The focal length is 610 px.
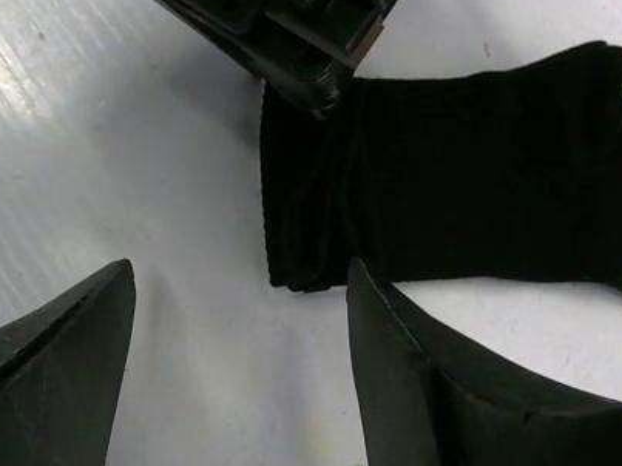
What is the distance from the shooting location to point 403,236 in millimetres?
210

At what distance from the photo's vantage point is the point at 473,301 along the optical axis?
0.724 feet

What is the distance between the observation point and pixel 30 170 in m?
0.172

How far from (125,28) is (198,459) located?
136 millimetres

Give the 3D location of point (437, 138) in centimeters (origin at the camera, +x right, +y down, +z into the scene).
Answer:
(4.5, -3.4, 22.0)

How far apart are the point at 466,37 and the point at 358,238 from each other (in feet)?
0.324

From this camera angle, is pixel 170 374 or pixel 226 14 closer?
pixel 226 14

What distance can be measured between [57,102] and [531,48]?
186mm

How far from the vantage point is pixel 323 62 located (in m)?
0.112

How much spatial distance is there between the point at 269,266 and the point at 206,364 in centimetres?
3.6

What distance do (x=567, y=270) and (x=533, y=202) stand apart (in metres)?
0.028

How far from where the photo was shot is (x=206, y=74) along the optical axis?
0.198 meters

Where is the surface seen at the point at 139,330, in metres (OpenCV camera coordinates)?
(-0.051, 0.029, 0.177)

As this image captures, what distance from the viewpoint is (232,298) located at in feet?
0.619

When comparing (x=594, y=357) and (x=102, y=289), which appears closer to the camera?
(x=102, y=289)

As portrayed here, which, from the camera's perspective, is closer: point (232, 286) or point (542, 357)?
point (232, 286)

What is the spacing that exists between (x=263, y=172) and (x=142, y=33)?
61 mm

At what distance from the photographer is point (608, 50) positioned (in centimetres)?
23.9

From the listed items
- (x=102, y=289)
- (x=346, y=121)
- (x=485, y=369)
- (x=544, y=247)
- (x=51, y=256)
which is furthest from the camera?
(x=544, y=247)

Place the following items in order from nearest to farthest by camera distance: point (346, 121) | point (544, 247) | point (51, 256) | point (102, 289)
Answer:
point (102, 289) → point (51, 256) → point (346, 121) → point (544, 247)

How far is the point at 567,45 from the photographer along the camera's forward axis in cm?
25.9

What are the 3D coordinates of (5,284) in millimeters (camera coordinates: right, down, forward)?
(-86, 15, 165)

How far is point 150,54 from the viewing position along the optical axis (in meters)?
0.192
